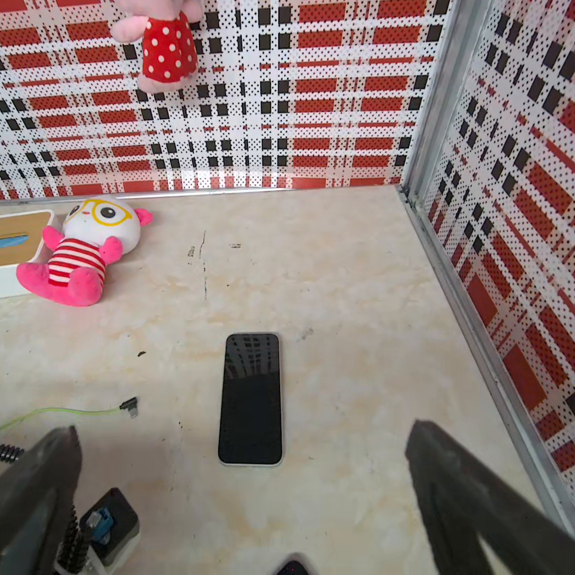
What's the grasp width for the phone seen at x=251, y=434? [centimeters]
7 centimeters
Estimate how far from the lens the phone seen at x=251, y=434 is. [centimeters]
39 centimeters
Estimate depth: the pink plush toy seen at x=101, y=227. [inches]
21 inches
